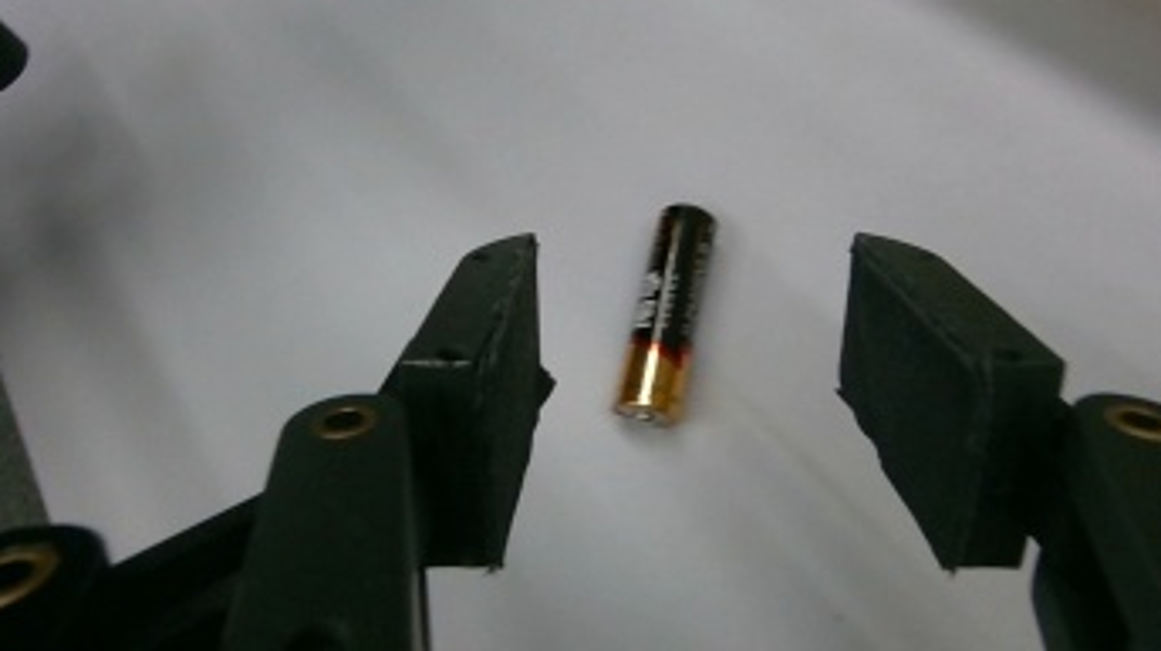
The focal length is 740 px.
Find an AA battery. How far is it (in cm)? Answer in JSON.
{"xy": [669, 332], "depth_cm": 15.4}
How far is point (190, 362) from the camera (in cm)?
18.3
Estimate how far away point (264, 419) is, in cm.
17.2
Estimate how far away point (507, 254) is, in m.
0.10
